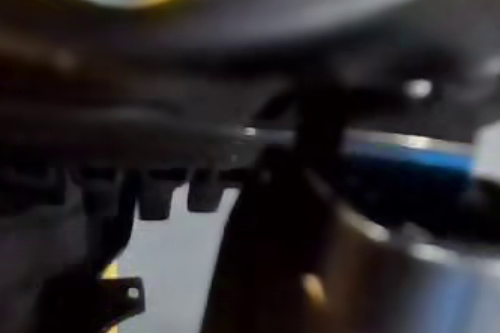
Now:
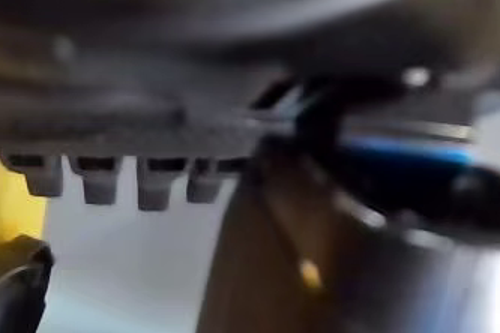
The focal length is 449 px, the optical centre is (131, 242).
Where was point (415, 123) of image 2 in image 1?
moved
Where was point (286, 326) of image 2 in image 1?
on the gripper
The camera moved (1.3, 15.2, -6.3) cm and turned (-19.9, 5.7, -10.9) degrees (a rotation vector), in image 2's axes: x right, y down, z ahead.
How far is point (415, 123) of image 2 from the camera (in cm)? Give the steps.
Same point in image 1: it moved, so can't triangulate
Estimated depth: about 4.5 cm
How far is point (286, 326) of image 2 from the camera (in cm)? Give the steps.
Same point in image 1: it moves with the camera, so can't triangulate
Estimated depth: about 4.6 cm
